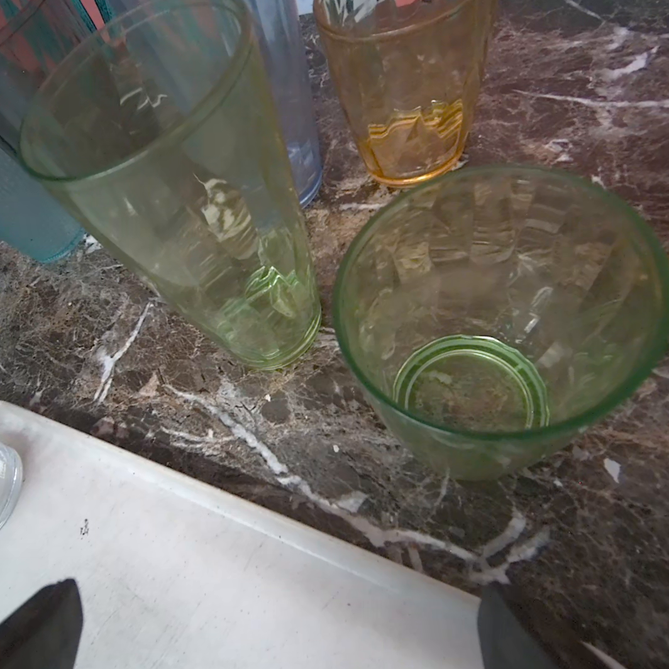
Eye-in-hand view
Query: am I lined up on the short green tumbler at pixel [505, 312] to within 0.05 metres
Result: no
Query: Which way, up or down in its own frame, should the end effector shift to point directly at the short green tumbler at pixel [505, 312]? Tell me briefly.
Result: Move up.
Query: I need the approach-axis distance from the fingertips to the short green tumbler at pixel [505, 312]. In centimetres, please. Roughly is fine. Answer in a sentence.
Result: Only counting the approach direction, the short green tumbler at pixel [505, 312] is forward of the fingertip plane by 11 centimetres.
